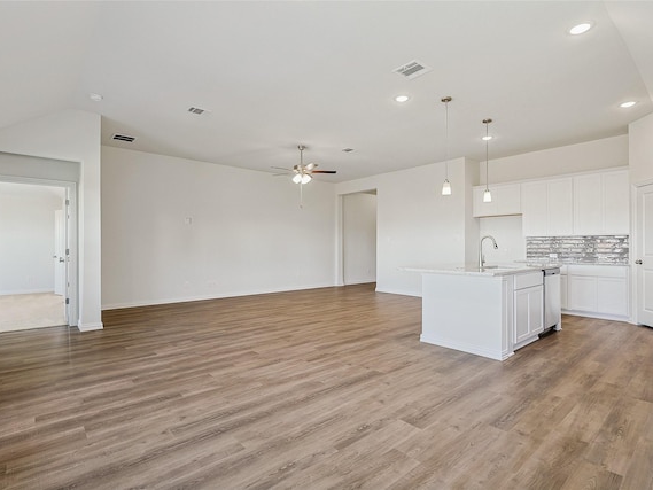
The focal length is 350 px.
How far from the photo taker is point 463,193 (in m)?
7.45

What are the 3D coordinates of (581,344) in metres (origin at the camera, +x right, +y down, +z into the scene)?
(3.09, 1.21, 4.30)

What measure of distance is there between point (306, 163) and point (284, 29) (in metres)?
4.96

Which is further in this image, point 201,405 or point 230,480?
point 201,405

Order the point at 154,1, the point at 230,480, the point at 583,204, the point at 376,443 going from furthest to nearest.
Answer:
the point at 583,204 > the point at 154,1 > the point at 376,443 > the point at 230,480

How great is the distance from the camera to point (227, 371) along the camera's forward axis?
11.2 ft

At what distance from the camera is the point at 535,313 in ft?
14.4

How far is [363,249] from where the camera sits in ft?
36.6

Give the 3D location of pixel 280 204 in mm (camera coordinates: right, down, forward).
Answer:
(-1201, -1049, 9162)

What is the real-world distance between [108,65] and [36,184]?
102 inches

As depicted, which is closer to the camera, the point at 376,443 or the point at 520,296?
the point at 376,443

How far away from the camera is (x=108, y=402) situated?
8.96 ft

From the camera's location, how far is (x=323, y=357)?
3811mm

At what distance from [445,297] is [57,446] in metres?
3.78

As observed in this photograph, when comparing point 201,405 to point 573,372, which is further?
point 573,372

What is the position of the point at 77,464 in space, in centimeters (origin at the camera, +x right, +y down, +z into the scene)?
(-139, 123, 196)

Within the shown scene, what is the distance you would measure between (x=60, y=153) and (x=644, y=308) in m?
8.61

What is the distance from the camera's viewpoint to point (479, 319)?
12.8 feet

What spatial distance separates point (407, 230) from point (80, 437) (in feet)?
24.5

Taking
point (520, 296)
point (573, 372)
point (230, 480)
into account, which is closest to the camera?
point (230, 480)

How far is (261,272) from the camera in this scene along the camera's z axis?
28.8 ft

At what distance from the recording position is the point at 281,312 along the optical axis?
6310 mm

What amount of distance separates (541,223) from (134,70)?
668 centimetres
